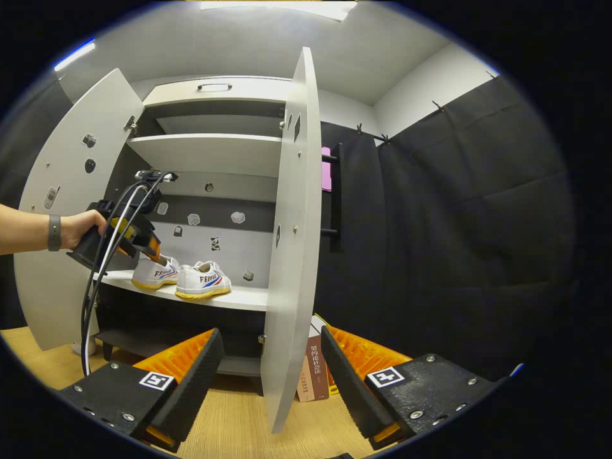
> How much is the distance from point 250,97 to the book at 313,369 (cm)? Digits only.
80.9
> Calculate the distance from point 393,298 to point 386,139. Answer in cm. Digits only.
98.2
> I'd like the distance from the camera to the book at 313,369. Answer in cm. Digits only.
35.7
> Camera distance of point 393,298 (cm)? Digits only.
82.3
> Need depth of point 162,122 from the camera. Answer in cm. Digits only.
49.7
